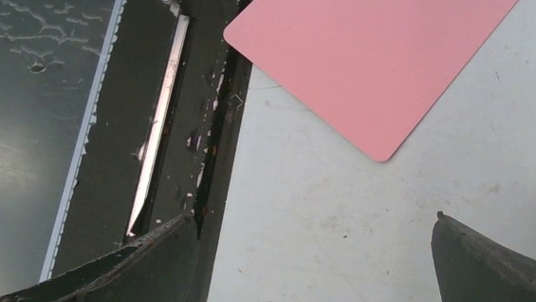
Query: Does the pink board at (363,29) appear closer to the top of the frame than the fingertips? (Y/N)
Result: Y.
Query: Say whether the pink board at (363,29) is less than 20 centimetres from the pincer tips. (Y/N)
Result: N.
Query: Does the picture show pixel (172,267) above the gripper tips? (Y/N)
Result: N.
